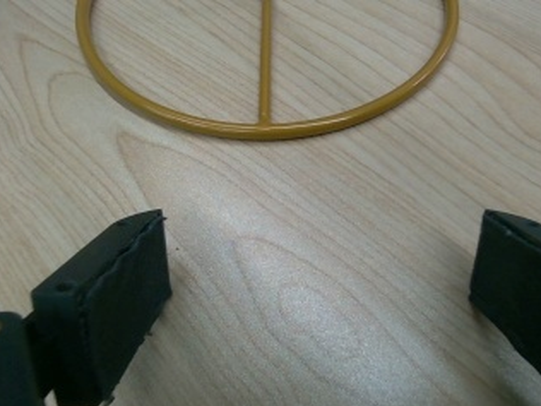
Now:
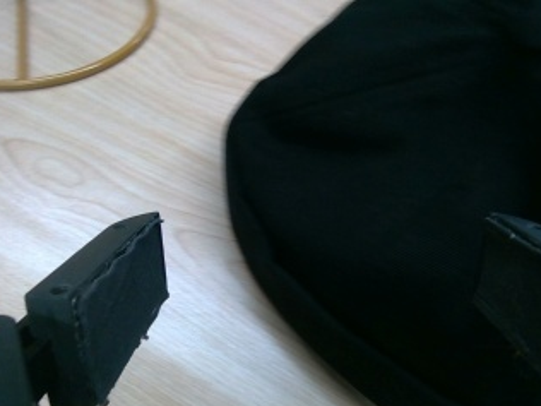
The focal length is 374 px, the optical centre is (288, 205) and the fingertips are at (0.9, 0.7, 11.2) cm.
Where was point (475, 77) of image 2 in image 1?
out of view
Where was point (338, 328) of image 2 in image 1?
out of view
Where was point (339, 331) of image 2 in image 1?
out of view
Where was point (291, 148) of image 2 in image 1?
out of view
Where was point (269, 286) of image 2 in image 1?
out of view
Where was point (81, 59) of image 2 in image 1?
[348, 89]
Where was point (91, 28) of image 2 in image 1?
[360, 36]
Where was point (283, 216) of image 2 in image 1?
out of view
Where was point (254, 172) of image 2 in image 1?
out of view
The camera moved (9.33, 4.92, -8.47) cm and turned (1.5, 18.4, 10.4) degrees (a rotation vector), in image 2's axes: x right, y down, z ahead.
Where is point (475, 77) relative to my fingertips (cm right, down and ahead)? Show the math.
Match in image 1: out of view, so can't triangulate
Estimated depth ≈ 14.4 cm
Right of the camera = (x − centre x) × depth ÷ focal length = (475 − 288) × 14.4 ÷ 374 = 7.2 cm
Down from the camera = (y − centre y) × depth ÷ focal length = (77 − 205) × 14.4 ÷ 374 = -4.9 cm
Offset = (right, down, depth) − fingertips = (7.2, -4.9, 14.4) − (0.9, 0.7, 11.2) = (6.3, -5.6, 3.2) cm
Between the fingers? no
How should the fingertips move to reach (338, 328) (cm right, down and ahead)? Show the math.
Match in image 1: out of view, so can't triangulate
Estimated depth ≈ 14.7 cm
Right of the camera = (x − centre x) × depth ÷ focal length = (338 − 288) × 14.7 ÷ 374 = 2.0 cm
Down from the camera = (y − centre y) × depth ÷ focal length = (328 − 205) × 14.7 ÷ 374 = 4.8 cm
Offset = (right, down, depth) − fingertips = (2.0, 4.8, 14.7) − (0.9, 0.7, 11.2) = (1.1, 4.1, 3.5) cm
Between the fingers? no
